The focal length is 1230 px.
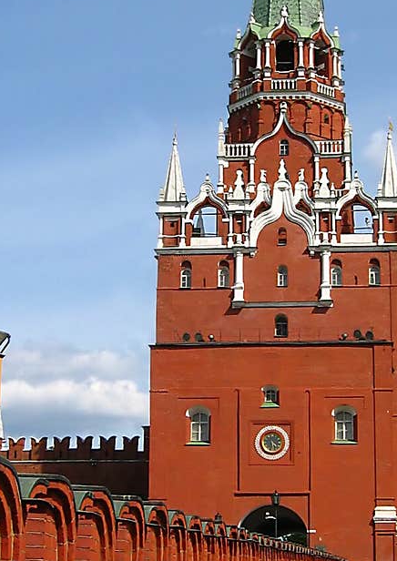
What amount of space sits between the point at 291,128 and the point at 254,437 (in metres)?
12.4

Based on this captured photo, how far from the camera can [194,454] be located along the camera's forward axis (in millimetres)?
36741

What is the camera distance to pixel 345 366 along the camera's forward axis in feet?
122

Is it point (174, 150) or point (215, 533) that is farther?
point (174, 150)

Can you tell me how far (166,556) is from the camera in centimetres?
976

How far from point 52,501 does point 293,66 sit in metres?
40.0

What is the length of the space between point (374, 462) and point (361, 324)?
15.8 feet

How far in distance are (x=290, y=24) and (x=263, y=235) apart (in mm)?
9512

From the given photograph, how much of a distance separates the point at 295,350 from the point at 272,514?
16.5 feet

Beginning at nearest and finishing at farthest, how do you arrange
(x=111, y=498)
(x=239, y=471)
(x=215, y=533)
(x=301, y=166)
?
(x=111, y=498) < (x=215, y=533) < (x=239, y=471) < (x=301, y=166)

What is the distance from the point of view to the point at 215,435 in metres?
36.7

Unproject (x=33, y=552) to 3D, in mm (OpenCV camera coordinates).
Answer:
(-853, 1403, 6341)

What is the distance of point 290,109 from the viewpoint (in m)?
44.5

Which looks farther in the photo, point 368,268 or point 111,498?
point 368,268

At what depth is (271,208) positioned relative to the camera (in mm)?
40741

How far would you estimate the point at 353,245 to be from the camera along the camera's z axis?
40.2m

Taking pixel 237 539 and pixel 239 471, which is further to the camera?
pixel 239 471

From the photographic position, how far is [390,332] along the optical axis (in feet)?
129

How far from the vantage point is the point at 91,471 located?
40464 mm

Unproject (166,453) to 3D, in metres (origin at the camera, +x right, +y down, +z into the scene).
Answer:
(-0.97, 5.17, 36.79)

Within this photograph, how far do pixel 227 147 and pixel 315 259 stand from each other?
6.47m

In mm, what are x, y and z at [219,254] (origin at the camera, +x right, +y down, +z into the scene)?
(692, -836, 39820)

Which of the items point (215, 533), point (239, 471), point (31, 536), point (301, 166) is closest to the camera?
point (31, 536)
